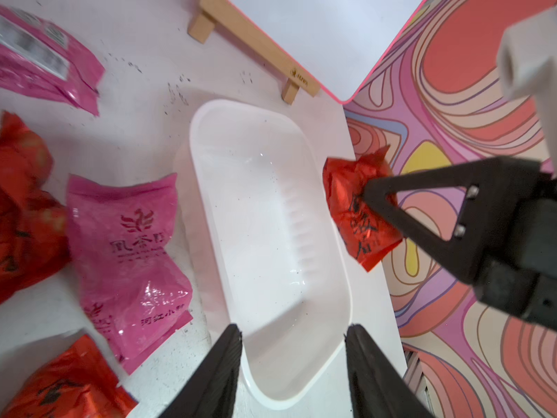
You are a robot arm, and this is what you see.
Along the camera's viewing axis, pixel (523, 372) is 405 mm out.
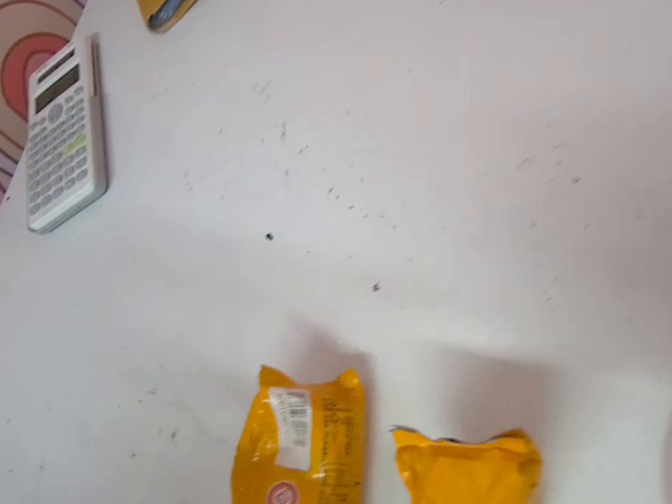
Along the camera's viewing axis, pixel (95, 383) is 377 mm out.
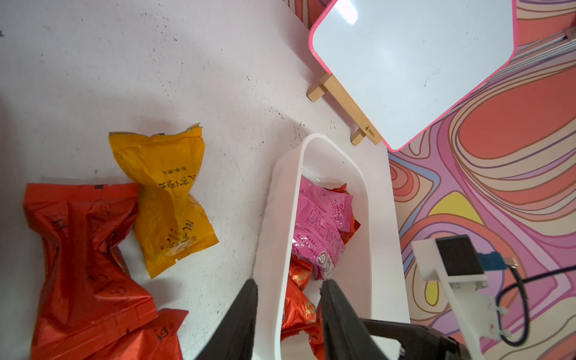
Along the camera's viewing axis, pixel (286, 13) is 377 mm out.
